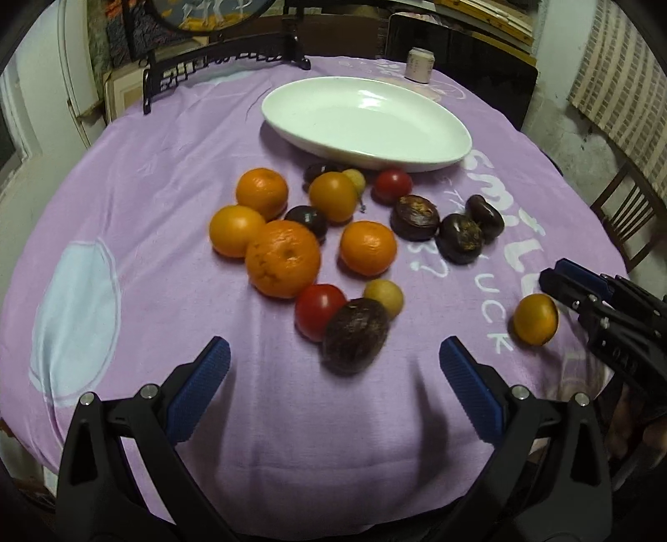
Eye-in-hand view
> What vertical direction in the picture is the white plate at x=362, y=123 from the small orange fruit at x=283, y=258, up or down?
up
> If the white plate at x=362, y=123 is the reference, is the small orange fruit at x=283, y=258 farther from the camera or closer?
closer
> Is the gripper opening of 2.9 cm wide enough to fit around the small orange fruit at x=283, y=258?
no
